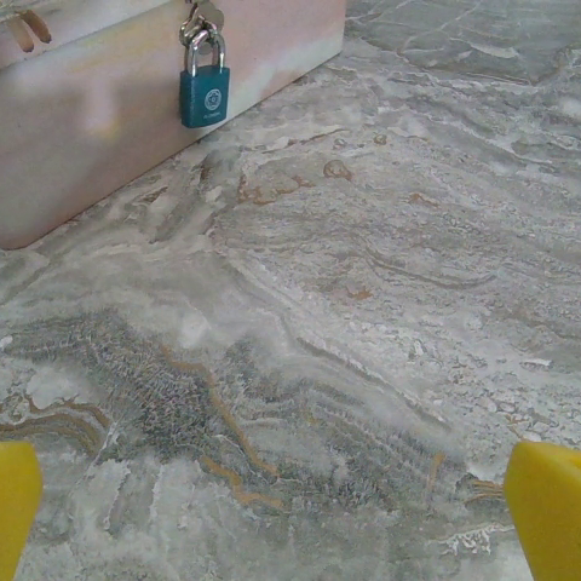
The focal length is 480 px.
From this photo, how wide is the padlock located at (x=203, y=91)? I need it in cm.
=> About 2.4 cm
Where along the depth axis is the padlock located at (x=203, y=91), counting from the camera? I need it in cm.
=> About 22.4 cm
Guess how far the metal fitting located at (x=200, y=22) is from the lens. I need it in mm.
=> About 207 mm
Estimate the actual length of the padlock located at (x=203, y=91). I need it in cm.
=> About 4.3 cm
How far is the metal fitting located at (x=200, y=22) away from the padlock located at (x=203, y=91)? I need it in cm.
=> About 2.9 cm
